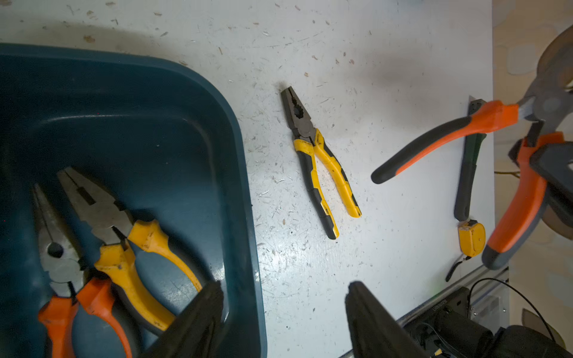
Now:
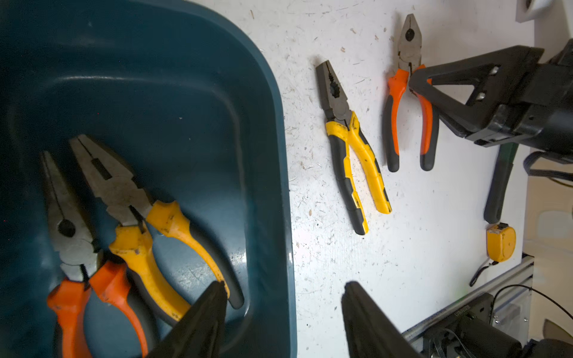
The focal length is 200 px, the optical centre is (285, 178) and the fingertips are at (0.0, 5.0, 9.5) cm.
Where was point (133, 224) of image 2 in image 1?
[116, 243]
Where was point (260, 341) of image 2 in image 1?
[238, 343]
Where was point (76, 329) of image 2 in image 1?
[65, 341]
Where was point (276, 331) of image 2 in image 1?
[250, 332]
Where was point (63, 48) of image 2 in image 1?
[52, 96]
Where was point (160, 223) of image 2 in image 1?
[140, 240]
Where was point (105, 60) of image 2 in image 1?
[88, 102]
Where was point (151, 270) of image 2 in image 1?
[133, 283]
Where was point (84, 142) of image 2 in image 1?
[70, 174]
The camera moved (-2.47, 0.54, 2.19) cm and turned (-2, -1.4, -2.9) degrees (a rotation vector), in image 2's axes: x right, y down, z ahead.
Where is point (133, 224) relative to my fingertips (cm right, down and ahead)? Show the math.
Same point in image 1: (116, 243)
Lens distortion: small
With the camera's turn undone = (116, 243) rotated by (2, 1.4, 2.9) degrees = (123, 226)
Disparity in x = 123 - 133 = -10 px
Pixels from centre = 123 - 285 = -162 px
Depth = (focal length × move right - pixels from centre × move ahead) / disparity = (200 × (-2.47) - (-162) × 2.19) / (-10) = (-494 - (-354.78)) / (-10) = -139.22 / (-10) = 13.9 cm
Right of the camera ≈ -10.6 cm
Down from the camera ≈ 3.0 cm
Offset = (right, down, depth) - fingertips = (-10.6, 3.0, 13.9) - (0.0, 5.0, 9.5) = (-10.6, -2.0, 4.4) cm
Would the fingertips close on that exact spot? no
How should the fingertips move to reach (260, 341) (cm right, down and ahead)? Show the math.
Same point in image 1: (238, 343)
Lens distortion: small
With the camera's turn undone = (238, 343) rotated by (2, 1.4, 2.9) degrees = (237, 328)
Disparity in x = 237 - 260 = -23 px
Pixels from centre = 237 - 285 = -48 px
Depth = (focal length × move right - pixels from centre × move ahead) / disparity = (200 × (-2.47) - (-48) × 2.19) / (-23) = (-494 - (-105.12)) / (-23) = -388.88 / (-23) = 16.9 cm
Right of the camera ≈ -2.1 cm
Down from the camera ≈ 12.9 cm
Offset = (right, down, depth) - fingertips = (-2.1, 12.9, 16.9) - (0.0, 5.0, 9.5) = (-2.1, 7.9, 7.4) cm
Would the fingertips close on that exact spot? no
